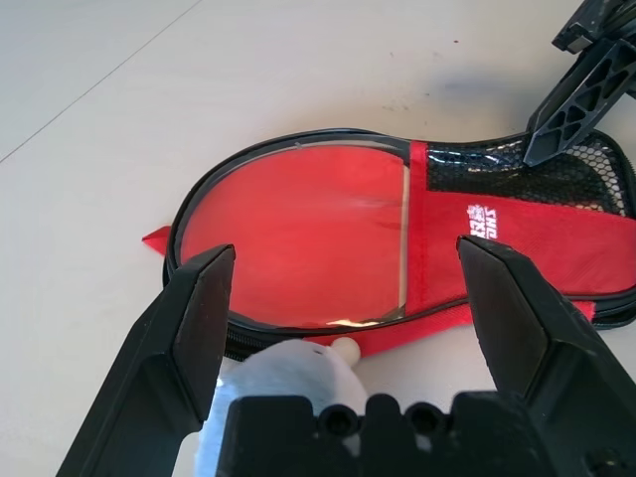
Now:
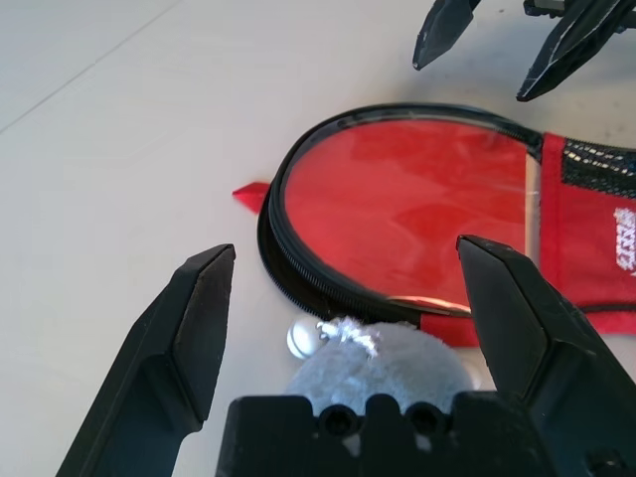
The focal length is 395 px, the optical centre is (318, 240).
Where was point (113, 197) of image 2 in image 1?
[81, 250]
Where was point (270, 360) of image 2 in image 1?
hidden
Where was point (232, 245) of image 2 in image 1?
on the gripper
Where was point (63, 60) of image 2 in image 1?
[28, 109]
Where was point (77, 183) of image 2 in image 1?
[44, 237]
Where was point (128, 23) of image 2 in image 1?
[94, 68]
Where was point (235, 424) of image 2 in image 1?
on the gripper
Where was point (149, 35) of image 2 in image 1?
[115, 80]
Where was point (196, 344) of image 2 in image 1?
on the gripper
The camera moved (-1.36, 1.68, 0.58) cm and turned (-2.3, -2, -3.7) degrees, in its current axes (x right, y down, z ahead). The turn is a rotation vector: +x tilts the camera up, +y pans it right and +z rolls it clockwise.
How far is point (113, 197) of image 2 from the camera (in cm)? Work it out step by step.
In image 1: (81, 250)
Lens distortion: small
Without the rotation = (81, 250) rotated by (2.3, 2, 3.7) degrees = (100, 220)
Disparity in y = 220 − 197 = 23 px
Pixels from centre = 220 − 240 = -20 px
Depth = (focal length × move down − pixels from centre × move ahead) ÷ disparity = (395 × 1.68 − (-20) × 0.58) ÷ 23 = (663.6 − (-11.6)) ÷ 23 = 675.2 ÷ 23 = 29.4 cm
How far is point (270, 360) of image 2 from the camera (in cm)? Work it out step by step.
In image 1: hidden, so can't triangulate
Estimated depth ≈ 20.6 cm
